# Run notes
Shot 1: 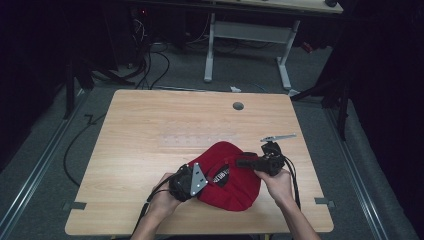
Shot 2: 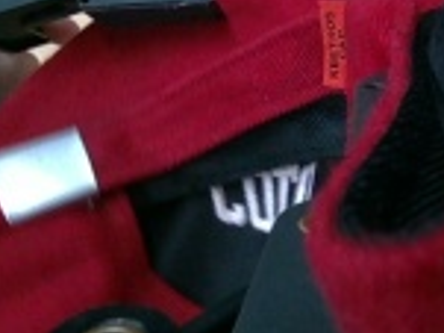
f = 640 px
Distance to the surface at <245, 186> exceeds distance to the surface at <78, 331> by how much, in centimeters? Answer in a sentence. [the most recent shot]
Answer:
The surface at <245, 186> sits 10.6cm further back.
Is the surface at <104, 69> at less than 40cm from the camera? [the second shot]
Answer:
Yep
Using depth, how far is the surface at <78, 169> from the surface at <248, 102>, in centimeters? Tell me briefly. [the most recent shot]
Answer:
Best guess: 4.6cm.
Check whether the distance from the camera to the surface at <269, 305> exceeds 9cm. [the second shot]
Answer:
Nope
